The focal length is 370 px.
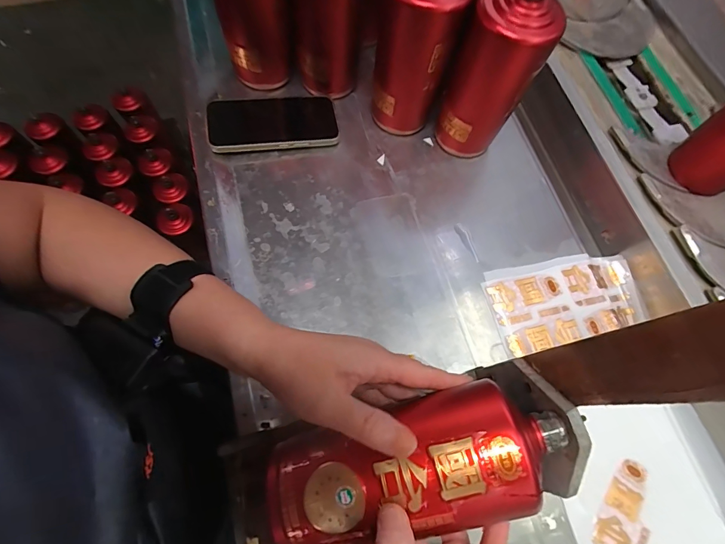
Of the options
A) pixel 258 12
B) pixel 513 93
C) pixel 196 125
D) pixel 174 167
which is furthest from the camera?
pixel 174 167

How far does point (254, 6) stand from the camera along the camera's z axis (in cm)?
53.5

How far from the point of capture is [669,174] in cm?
45.5

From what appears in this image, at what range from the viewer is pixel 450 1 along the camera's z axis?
342mm

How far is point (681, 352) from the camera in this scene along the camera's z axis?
171 mm

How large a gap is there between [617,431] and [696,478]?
0.093m

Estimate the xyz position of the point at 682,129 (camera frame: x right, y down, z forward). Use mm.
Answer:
(428, -190, 494)

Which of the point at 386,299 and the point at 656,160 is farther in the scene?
the point at 656,160

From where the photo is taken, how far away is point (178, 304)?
0.889 ft

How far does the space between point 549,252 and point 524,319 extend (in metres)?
0.094

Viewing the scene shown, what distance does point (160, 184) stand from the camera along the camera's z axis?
0.843 m

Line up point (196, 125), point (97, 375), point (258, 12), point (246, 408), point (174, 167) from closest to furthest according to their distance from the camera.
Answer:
point (97, 375)
point (246, 408)
point (196, 125)
point (258, 12)
point (174, 167)

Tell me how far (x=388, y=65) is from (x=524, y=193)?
22.6cm

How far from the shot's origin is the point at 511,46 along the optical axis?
1.133ft

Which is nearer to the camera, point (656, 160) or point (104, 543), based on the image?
point (104, 543)

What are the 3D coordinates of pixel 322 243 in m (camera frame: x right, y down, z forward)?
(-0.045, -0.032, 0.415)

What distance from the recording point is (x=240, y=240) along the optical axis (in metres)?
0.404

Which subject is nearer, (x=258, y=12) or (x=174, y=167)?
(x=258, y=12)

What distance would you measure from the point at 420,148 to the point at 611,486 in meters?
0.422

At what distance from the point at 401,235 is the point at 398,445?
0.861 feet

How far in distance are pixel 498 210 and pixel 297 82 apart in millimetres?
311

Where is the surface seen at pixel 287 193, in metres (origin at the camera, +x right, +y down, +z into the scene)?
(-0.088, -0.092, 0.435)

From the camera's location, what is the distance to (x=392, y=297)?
1.294ft
